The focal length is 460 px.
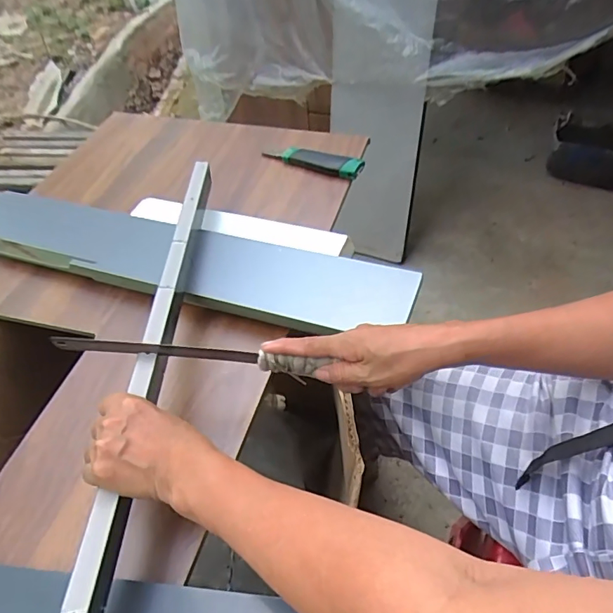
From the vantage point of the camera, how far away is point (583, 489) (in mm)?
358

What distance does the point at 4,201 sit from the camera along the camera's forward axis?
2.162 feet

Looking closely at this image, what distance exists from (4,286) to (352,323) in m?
0.437

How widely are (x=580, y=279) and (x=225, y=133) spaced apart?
1.070 m

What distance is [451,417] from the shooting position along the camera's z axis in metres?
0.493

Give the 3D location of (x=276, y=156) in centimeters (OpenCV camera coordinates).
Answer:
(-4.3, -23.1, 76.2)

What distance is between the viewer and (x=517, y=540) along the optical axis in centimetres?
40.0

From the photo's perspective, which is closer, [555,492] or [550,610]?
[550,610]

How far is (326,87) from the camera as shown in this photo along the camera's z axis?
1365 mm

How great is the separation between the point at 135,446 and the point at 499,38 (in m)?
1.157

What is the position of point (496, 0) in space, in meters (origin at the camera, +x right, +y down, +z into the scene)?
(0.421, -0.667, 1.055)

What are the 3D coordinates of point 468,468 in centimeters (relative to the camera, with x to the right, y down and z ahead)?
(17.2, 17.2, 46.2)

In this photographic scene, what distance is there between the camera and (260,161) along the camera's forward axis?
2.499 feet

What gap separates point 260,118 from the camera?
166.7cm

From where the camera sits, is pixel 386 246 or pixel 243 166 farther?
pixel 386 246

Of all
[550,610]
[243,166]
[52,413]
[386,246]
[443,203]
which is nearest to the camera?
[550,610]

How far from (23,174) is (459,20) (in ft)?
5.847

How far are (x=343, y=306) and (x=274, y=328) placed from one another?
3.90 inches

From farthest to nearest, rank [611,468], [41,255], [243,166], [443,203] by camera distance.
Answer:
1. [443,203]
2. [243,166]
3. [41,255]
4. [611,468]

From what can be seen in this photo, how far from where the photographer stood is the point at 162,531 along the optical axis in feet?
1.300

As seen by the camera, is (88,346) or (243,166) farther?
(243,166)

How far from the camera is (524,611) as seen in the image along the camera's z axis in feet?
0.493

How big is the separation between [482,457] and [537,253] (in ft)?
3.733
